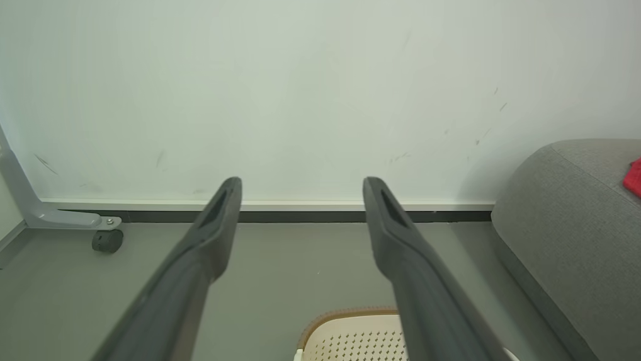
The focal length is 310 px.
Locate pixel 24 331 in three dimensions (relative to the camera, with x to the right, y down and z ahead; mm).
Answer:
(-532, 273, 488)

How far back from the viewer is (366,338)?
1.613 feet

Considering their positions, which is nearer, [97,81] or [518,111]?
[97,81]

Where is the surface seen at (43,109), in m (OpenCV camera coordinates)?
(-0.574, -0.147, 0.573)

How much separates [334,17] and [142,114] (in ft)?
1.437

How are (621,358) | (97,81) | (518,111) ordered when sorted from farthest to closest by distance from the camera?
(518,111) > (97,81) > (621,358)

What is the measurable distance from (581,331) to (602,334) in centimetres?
3.6

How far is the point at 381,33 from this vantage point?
59.6cm

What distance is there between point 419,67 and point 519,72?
0.766 feet

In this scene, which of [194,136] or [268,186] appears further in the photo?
[268,186]

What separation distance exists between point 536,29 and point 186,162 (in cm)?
80.7

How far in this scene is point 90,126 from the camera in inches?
23.85

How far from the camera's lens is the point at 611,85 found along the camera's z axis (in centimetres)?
72.0

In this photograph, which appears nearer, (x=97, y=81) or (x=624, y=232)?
(x=624, y=232)

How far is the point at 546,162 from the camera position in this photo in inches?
24.23

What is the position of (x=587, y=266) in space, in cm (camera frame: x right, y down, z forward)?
(44.3, 14.3, 50.8)

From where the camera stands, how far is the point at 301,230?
798 millimetres

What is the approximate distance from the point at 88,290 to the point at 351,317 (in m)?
0.526

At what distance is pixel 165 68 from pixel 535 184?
772 millimetres

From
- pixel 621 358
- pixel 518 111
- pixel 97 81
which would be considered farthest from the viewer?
pixel 518 111

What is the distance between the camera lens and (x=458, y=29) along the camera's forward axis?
2.006 ft

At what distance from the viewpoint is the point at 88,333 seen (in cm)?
50.5

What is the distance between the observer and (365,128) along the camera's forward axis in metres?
0.698
